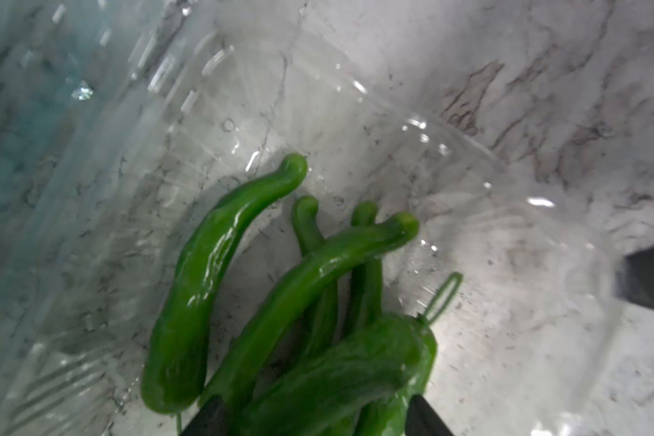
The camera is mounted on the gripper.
Query: left or right for the small green pepper at 366,367
Result: right
Query: Say whether I should move up or down, in my camera's view, to point at the small green pepper at 366,367.
Result: up
Query: Please tell me the depth of the small green pepper at 366,367 as seen from the camera.
Result: 3.7 inches
